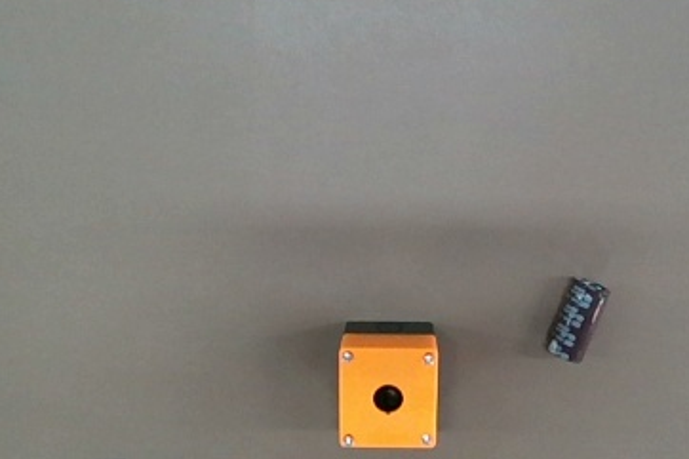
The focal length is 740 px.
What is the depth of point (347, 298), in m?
0.589
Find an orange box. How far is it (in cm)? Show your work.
Position in the image: (385, 359)
Opposite edges: (389, 322), (389, 446)
Apparent span = 446 − 322 = 124 px
Physical span ≈ 9.2 cm
Depth = focal length × physical span / apparent span = 740 × 9.2 / 124 = 54.9 cm
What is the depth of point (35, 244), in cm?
58.0
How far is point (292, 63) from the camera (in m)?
0.555
